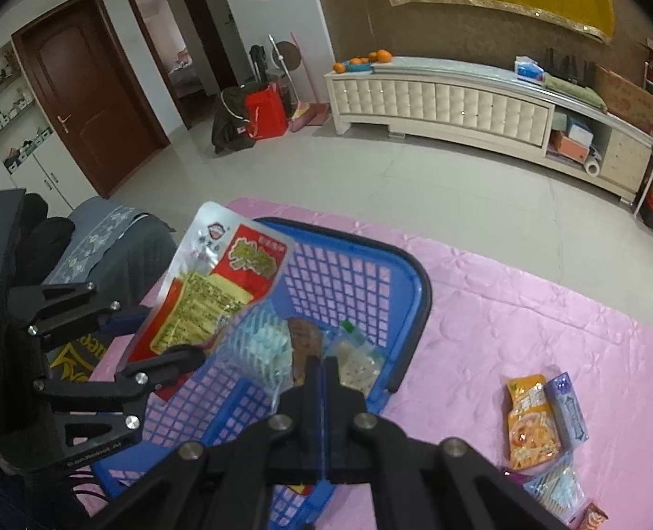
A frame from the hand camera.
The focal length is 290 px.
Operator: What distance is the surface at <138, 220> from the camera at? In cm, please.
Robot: 60.1
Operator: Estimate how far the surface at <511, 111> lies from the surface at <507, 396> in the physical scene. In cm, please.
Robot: 124.3
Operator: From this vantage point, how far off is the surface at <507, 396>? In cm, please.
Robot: 20.7
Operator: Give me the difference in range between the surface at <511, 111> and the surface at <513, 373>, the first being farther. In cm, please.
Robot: 70.9
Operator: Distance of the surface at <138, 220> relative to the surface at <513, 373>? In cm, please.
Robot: 77.9
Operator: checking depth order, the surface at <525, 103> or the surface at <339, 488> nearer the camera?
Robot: surface at <339, 488>
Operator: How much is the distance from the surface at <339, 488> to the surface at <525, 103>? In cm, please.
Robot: 138.1
